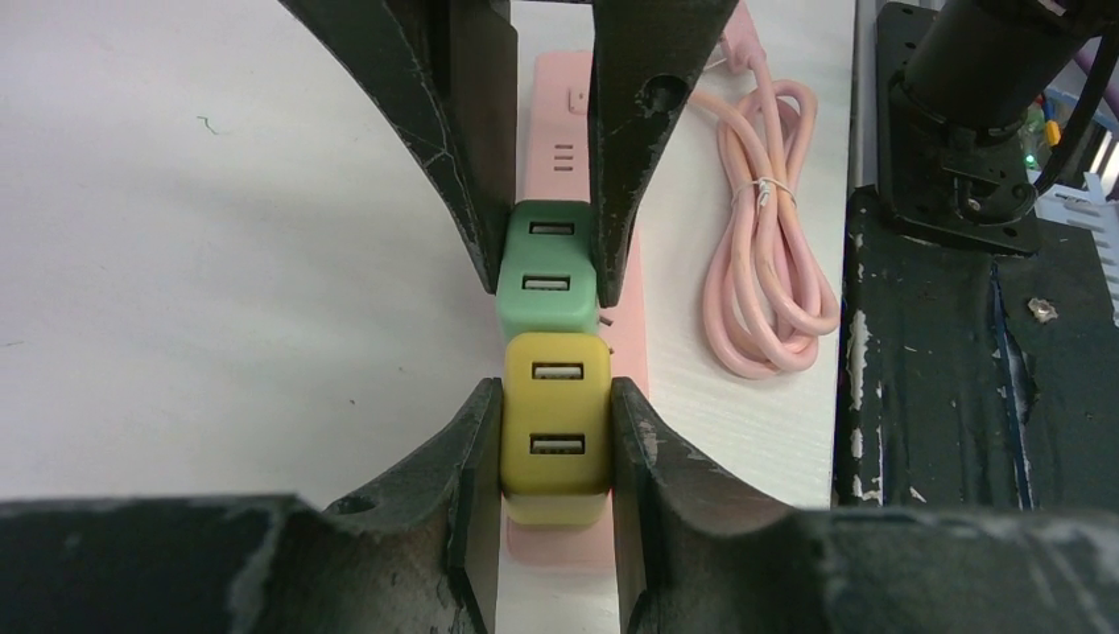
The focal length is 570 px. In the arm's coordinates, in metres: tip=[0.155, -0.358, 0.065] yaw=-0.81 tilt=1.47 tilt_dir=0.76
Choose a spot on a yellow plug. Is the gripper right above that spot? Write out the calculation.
Yellow plug: at (557, 425)
Going straight down, the gripper lands at: (561, 390)
Offset right in the image ≈ -0.001 m
Offset up in the image ≈ -0.016 m
Image right, in the arm's axes = (cos(yaw), sin(yaw)) = (cos(-0.81), sin(-0.81)) = (0.689, -0.724)
Image up, in the arm's axes = (-sin(yaw), cos(yaw)) = (0.724, 0.689)
Move = offset right · image right + offset up · image up = -0.001 · (0.689, -0.724) + (-0.016) · (0.724, 0.689) = (-0.012, -0.010) m
Goal = tip + move = (0.155, -0.358) + (-0.012, -0.010) = (0.143, -0.368) m
Distance to move = √((-0.012)² + (-0.010)²) = 0.016 m
Lined up (within 0.02 m)? 0.016 < 0.02, so yes
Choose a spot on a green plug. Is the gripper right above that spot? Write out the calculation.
Green plug: at (552, 268)
Going straight down, the gripper lands at: (561, 390)
Offset right in the image ≈ -0.003 m
Offset up in the image ≈ 0.026 m
Image right, in the arm's axes = (cos(yaw), sin(yaw)) = (cos(-0.81), sin(-0.81)) = (0.689, -0.724)
Image up, in the arm's axes = (-sin(yaw), cos(yaw)) = (0.724, 0.689)
Move = offset right · image right + offset up · image up = -0.003 · (0.689, -0.724) + 0.026 · (0.724, 0.689) = (0.017, 0.020) m
Goal = tip + move = (0.155, -0.358) + (0.017, 0.020) = (0.172, -0.338) m
Distance to move = √(0.017² + 0.020²) = 0.026 m
Lined up (within 0.02 m)? 0.026 ≥ 0.02, so no
